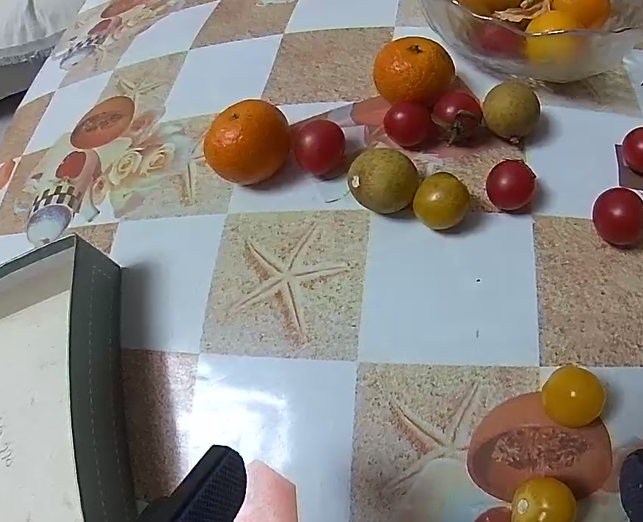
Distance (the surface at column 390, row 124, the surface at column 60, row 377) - 19.1 cm
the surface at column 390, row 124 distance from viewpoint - 18.7 cm
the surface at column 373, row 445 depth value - 14.7 cm
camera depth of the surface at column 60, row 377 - 18.8 cm
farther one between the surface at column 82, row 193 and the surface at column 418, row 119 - the surface at column 82, row 193
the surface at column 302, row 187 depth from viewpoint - 19.9 cm
